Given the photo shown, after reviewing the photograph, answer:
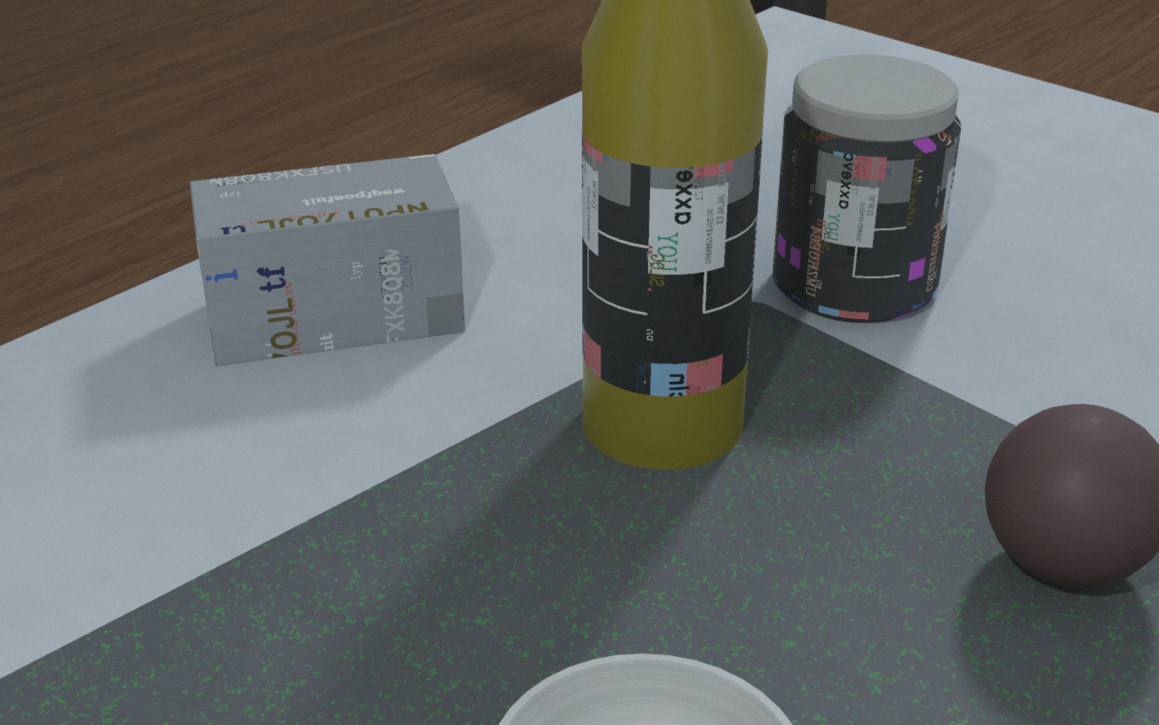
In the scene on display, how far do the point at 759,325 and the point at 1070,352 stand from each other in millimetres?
158

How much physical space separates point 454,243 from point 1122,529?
34.8cm

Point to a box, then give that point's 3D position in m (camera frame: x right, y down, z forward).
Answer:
[329,257], at (-0.123, -0.051, 0.753)

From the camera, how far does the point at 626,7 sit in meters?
0.598

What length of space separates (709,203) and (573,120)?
41.4 centimetres

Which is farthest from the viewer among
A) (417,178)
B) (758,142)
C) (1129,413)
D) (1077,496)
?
(417,178)

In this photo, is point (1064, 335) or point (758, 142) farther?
point (1064, 335)

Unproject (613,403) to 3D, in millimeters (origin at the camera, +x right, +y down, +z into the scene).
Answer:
(15, 18, 686)

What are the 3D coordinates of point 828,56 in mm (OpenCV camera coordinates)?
(181, -223, 1120)

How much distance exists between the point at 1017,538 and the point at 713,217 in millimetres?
176

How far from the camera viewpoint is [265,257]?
0.744 meters

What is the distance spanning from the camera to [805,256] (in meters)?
0.792

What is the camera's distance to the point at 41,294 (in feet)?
6.960

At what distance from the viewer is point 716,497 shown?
678 mm

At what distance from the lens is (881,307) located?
0.792m

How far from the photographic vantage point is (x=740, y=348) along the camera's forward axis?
0.681m

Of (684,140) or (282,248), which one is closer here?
(684,140)

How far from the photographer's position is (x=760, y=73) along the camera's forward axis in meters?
0.614
